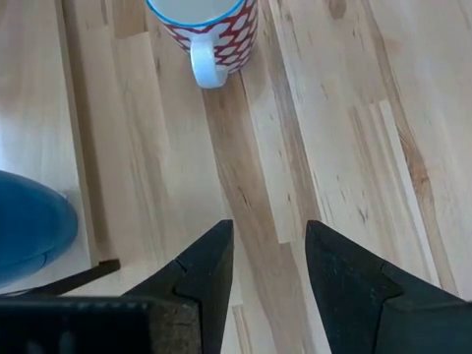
From the camera's view, if a tape measure were pulled out from the blue mug seen at (x=1, y=220) to reach the gripper, which way would it extend, left or right?
=> right
Say the blue mug seen at (x=1, y=220) is blown leftward. Does it drift toward the middle or the edge of the image?
=> the edge
If the image is read out row by row starting from the top, is the blue mug seen at (x=1, y=220) reached before the red-patterned mug seen at (x=210, y=26)?
=> no
